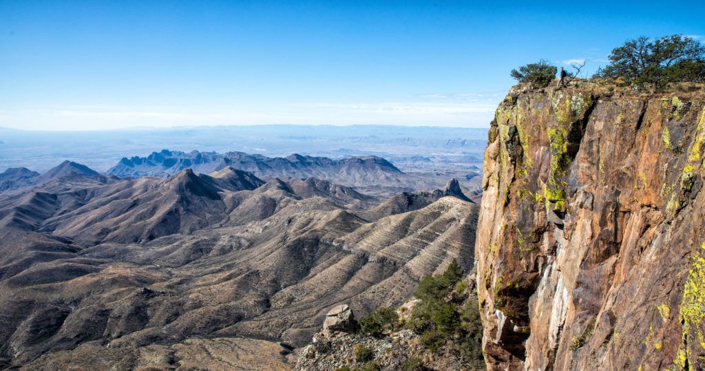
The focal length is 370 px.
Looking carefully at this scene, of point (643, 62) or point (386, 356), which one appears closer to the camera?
point (643, 62)

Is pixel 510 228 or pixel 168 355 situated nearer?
pixel 510 228

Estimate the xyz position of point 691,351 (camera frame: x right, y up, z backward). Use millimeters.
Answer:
(11822, -5785, -12969)

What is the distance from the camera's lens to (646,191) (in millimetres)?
17625

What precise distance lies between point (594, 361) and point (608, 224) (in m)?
6.83

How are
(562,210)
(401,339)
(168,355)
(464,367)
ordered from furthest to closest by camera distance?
(168,355), (401,339), (464,367), (562,210)

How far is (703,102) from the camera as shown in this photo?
1648cm

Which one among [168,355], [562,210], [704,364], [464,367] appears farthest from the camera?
[168,355]

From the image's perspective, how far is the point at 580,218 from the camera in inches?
845

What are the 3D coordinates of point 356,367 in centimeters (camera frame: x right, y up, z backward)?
(43, -2072, -4225)

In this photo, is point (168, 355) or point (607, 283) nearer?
point (607, 283)

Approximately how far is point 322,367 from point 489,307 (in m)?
23.6

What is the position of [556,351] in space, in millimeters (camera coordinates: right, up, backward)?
(12760, -10371, -23250)

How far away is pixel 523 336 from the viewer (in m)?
28.6

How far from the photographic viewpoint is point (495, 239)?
28.7 meters

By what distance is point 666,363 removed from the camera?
1386 cm

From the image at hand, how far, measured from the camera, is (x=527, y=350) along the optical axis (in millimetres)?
28156

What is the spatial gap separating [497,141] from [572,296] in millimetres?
14125

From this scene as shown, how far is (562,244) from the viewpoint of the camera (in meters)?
23.6

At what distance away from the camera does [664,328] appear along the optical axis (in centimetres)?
1423

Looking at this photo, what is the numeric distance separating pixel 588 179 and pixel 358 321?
37841 millimetres

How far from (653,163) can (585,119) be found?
5.48 meters

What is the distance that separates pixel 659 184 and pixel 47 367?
85.4 m
